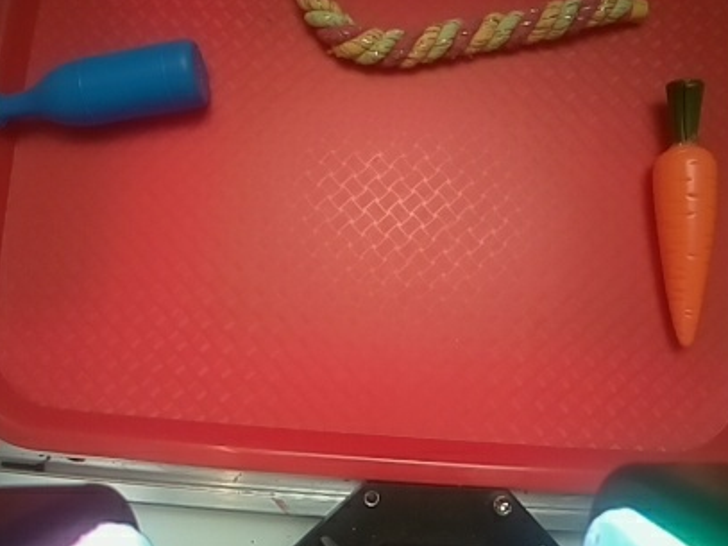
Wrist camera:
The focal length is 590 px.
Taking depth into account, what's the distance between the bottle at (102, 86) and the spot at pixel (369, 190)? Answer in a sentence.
My estimate is 0.140m.

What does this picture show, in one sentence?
It shows a close view from above of a red tray with a blue bottle-shaped object, a twisted rope-like item and a toy carrot around its edges.

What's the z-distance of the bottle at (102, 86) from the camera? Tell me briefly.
Estimated at 0.283m.

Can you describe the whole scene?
A red textured tray holds a blue bottle-shaped object at the upper left, a twisted multicolored rope-like item along the top, and an orange toy carrot with a dark green top on the right. The middle of the tray is empty and catches a patch of reflected light. Parts of the gripper can be seen along the bottom edge.

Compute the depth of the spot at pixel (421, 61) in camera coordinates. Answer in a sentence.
It's roughly 0.309m from the lens.

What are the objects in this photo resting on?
They are resting on a red tray with a textured, crosshatched surface.

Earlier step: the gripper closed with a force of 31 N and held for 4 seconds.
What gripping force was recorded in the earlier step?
31 N

